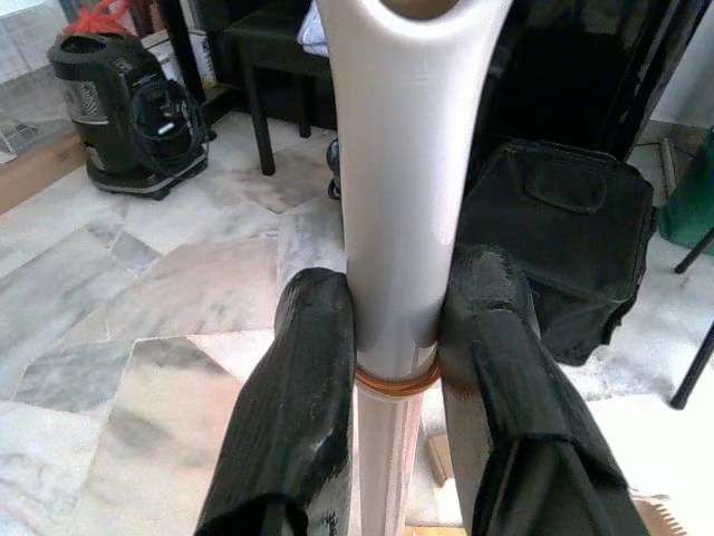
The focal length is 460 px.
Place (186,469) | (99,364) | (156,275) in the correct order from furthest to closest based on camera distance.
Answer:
(156,275)
(99,364)
(186,469)

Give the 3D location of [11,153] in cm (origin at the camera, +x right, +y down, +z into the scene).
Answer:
(-110.5, -35.7, 141.2)

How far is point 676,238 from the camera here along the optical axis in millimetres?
1182

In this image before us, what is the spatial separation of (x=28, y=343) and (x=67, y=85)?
0.680 metres

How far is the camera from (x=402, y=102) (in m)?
0.062

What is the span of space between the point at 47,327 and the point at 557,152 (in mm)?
1305

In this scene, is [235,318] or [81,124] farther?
[81,124]

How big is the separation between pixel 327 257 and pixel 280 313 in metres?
1.084

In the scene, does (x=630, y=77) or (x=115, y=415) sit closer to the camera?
(x=115, y=415)

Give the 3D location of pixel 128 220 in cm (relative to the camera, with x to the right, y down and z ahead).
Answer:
(-66.7, -13.2, 128.4)

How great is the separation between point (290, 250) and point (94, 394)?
0.547 m

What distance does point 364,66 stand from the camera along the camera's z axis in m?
0.061

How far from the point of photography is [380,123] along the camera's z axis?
0.212 feet

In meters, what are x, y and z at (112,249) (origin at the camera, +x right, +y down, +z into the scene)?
(-0.671, -0.046, 1.205)

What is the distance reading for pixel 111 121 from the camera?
3.977 ft

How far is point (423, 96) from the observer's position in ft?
0.202

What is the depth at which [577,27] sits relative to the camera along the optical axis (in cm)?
110.8

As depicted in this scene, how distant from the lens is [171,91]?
49.31 inches

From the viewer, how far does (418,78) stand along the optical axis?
6.0cm

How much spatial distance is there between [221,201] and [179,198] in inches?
5.26

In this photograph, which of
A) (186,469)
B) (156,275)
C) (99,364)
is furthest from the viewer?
(156,275)

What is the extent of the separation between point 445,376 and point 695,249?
124.9 cm
